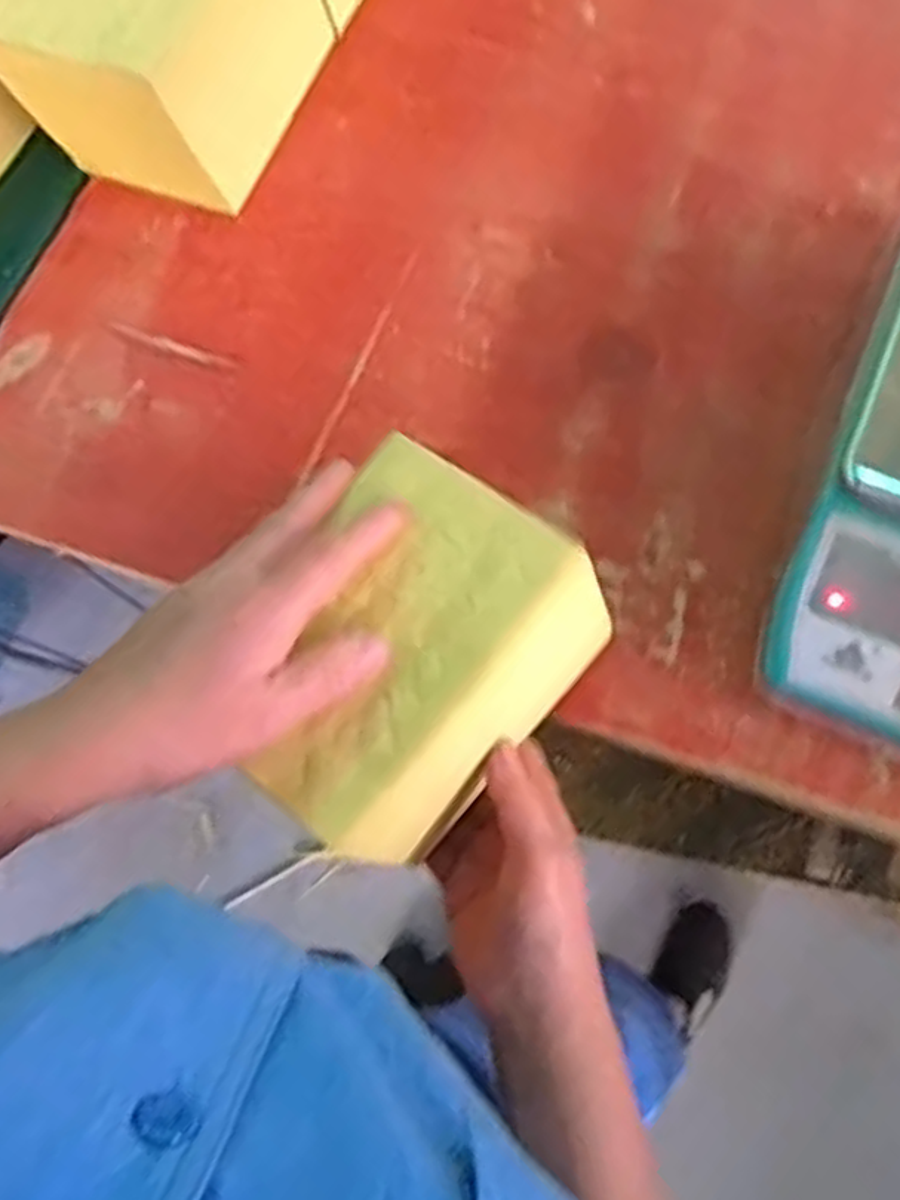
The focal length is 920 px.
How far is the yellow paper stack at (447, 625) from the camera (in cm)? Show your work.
Edges: (515, 502), (311, 835)
Real size ≈ 18.6 cm
Size in pixels = √((515 - 311)² + (835 - 502)²) = 391 px
Distance from the camera = focal length · real size / size in pixels = 920 · 18.6 / 391 = 43.8 cm
